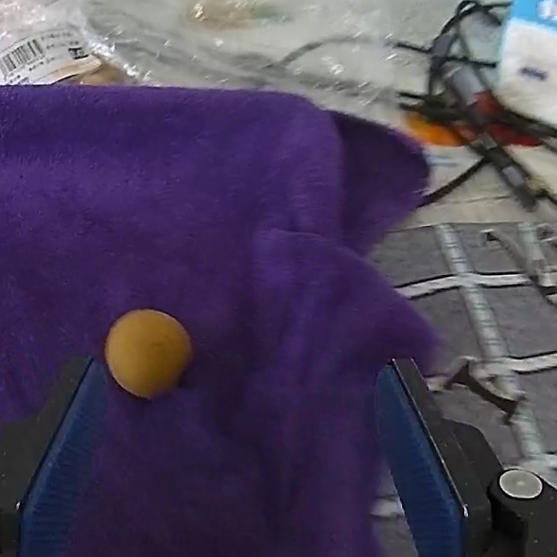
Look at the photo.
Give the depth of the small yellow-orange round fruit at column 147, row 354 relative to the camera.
approx. 17.4 centimetres
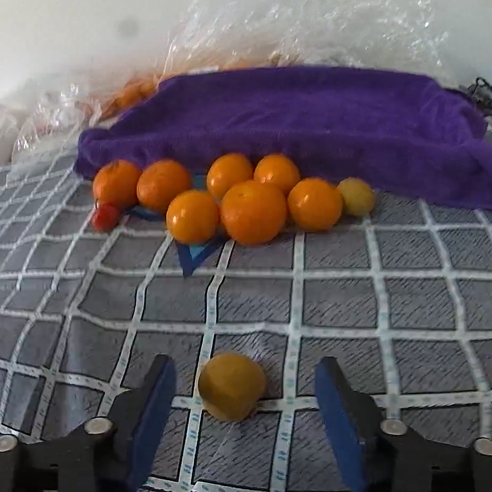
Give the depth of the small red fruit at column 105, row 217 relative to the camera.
approx. 22.4 centimetres
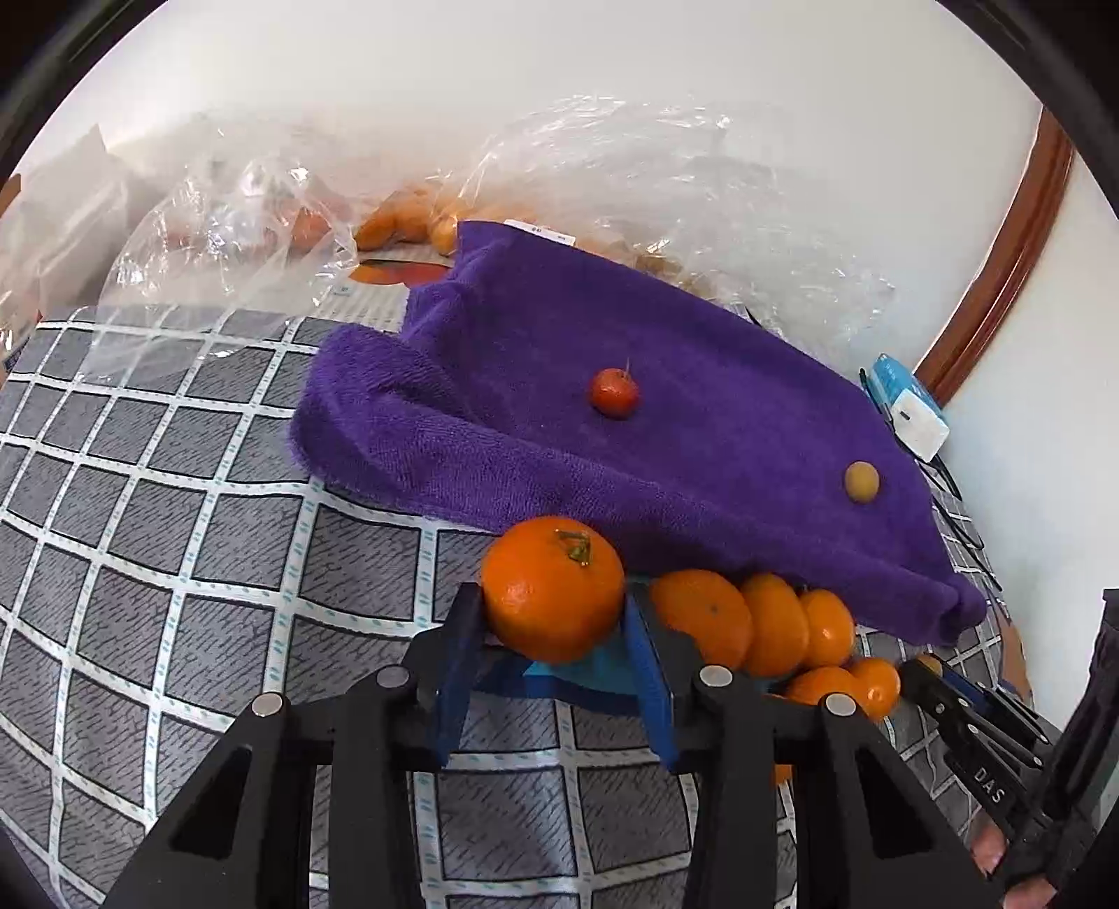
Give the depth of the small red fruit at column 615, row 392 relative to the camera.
approx. 19.4 centimetres
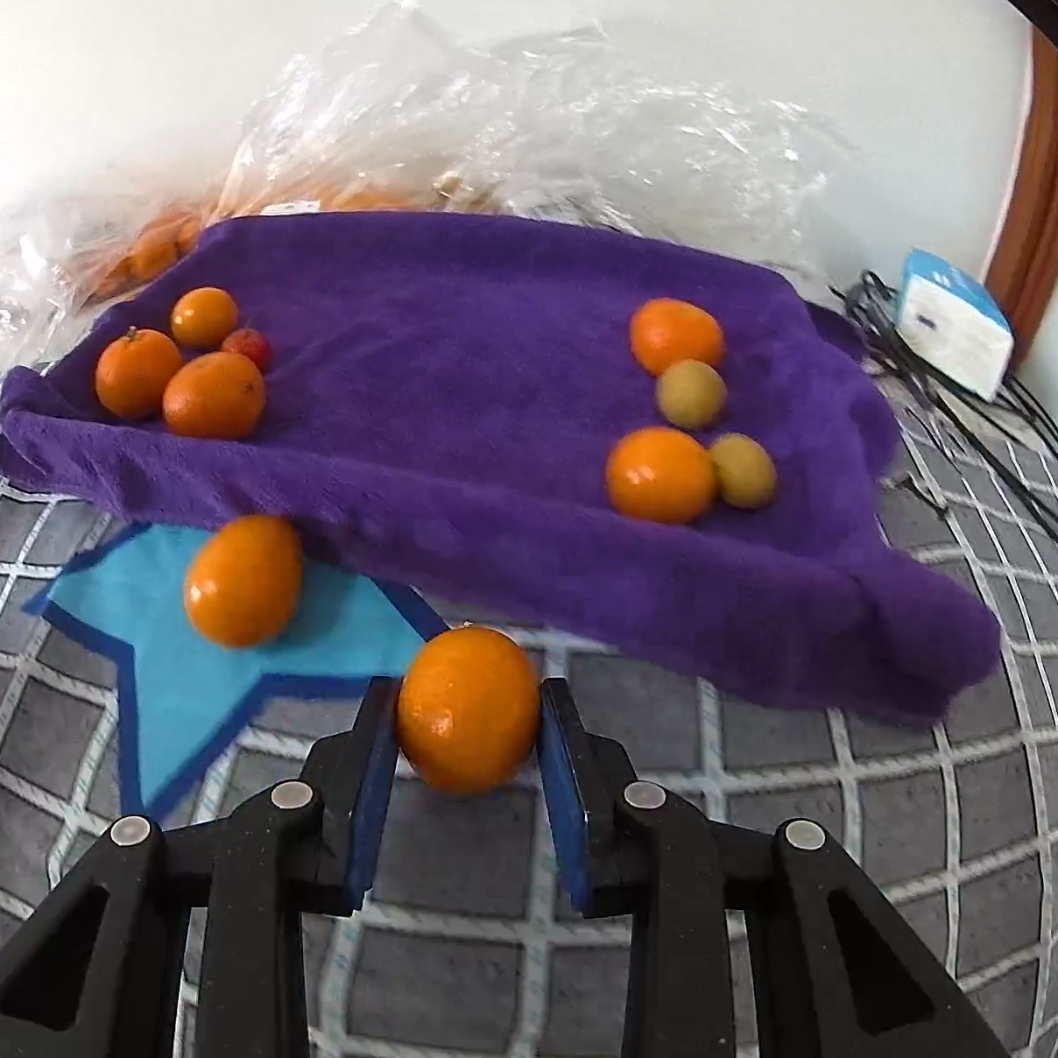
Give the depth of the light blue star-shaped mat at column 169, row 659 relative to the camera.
approx. 14.4 centimetres
